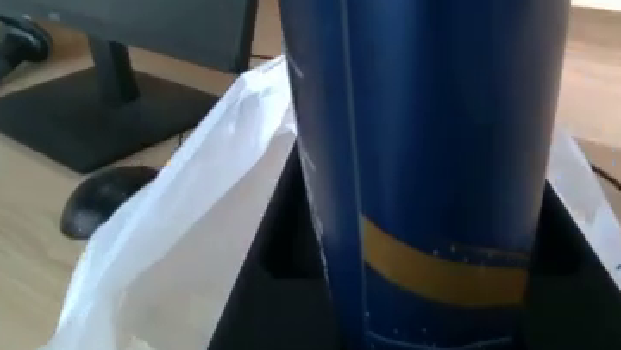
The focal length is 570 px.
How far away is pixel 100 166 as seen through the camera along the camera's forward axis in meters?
0.495

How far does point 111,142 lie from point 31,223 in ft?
0.359

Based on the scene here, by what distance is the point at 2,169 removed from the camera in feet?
1.647

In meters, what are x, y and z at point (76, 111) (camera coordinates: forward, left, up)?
(0.573, 0.228, 0.064)

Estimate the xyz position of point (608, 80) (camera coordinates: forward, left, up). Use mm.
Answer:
(477, -266, 84)

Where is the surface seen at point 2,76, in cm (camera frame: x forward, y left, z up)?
(69.7, 36.4, 11.8)

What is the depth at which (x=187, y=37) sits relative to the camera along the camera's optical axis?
387mm

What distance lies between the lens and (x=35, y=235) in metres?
0.423

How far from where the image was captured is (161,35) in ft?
1.323

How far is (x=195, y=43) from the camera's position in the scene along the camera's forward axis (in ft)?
1.258

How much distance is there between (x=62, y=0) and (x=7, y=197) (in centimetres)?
16.5

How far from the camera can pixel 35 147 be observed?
518 mm

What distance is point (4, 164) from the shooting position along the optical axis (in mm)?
511

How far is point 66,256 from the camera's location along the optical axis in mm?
403
